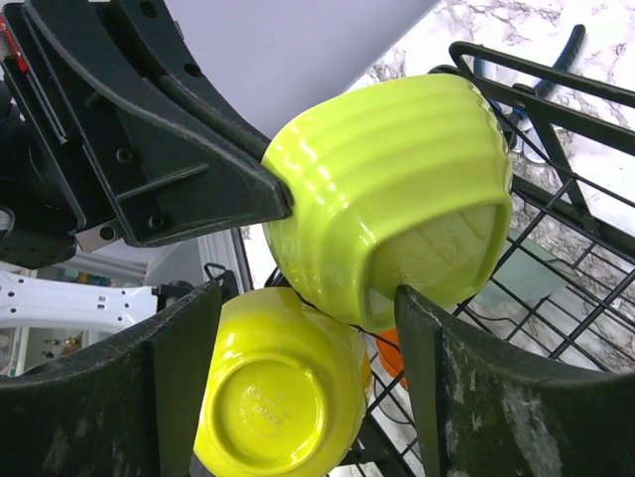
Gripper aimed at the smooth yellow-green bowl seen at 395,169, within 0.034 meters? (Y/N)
N
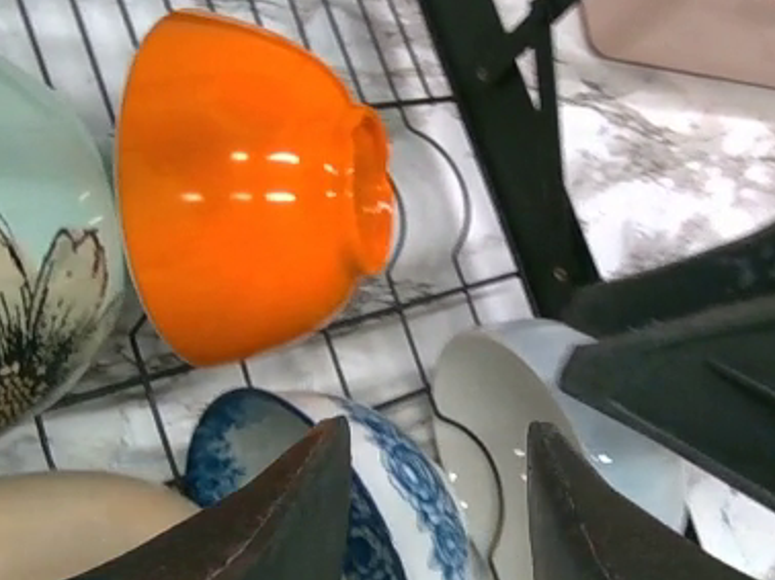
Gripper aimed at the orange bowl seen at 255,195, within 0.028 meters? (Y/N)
N
